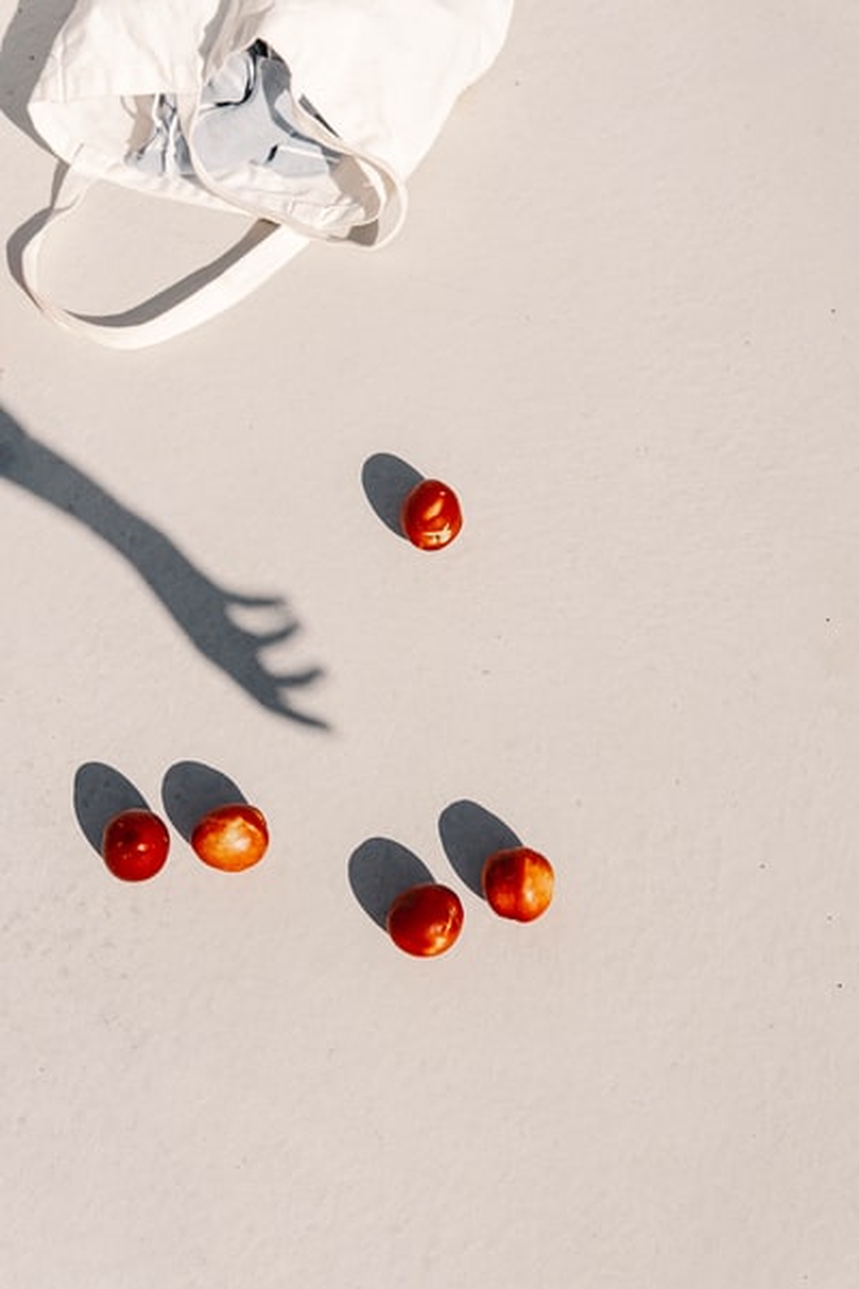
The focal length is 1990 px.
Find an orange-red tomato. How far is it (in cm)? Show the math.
Pixel: (230, 836)
Edges: (194, 847), (267, 828)
Apparent size = sqrt((267 - 194)^2 + (847 - 828)^2) = 75 px
True size: about 6.3 cm
Distance from the camera = focal length * true size / apparent size = 1990 * 6.3 / 75 = 167.2 cm
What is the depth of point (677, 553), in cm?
177.8
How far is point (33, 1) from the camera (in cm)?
178.7
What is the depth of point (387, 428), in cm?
176.3
